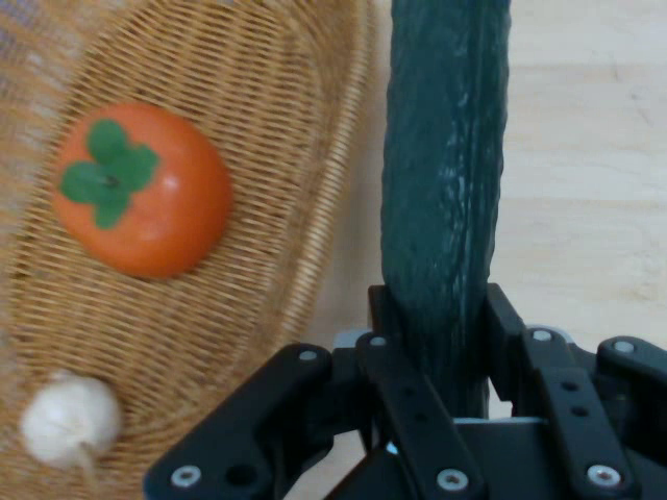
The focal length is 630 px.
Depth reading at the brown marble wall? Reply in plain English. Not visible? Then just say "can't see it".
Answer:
can't see it
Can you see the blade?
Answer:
no
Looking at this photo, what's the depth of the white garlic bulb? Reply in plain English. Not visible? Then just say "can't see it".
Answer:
The depth is 31.6 centimeters.
